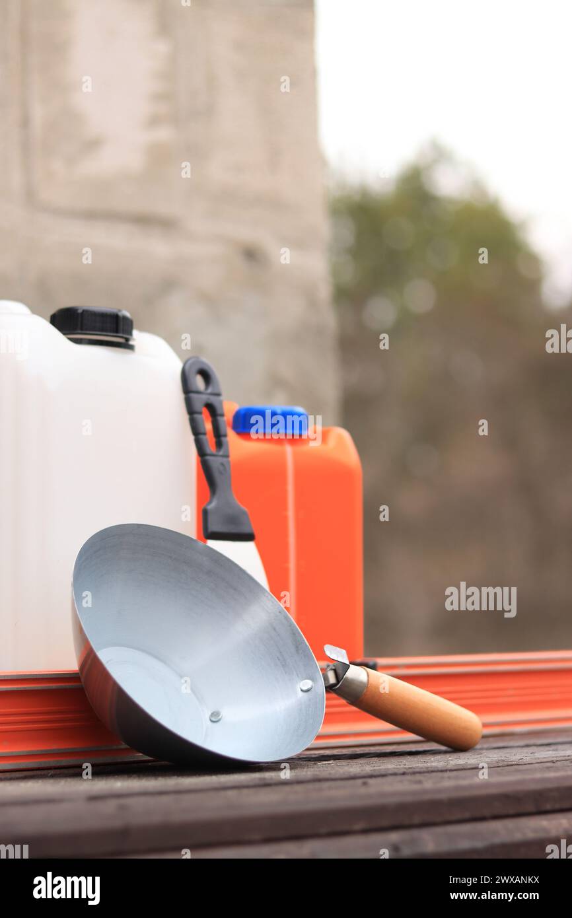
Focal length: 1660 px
From where the picture was taken, the orange plastic canister near (x=303, y=518) is about 48.4 inches away.
The distance between the lens and the black scraper handle near (x=214, y=460) is 46.4 inches.
Looking through the camera, the surface at (x=34, y=242) is about 61.7 inches away.
The scoop's wooden handle near (x=419, y=711) appears at a camera distance of 42.1 inches.
The depth at the surface at (x=115, y=229) is 64.3 inches.
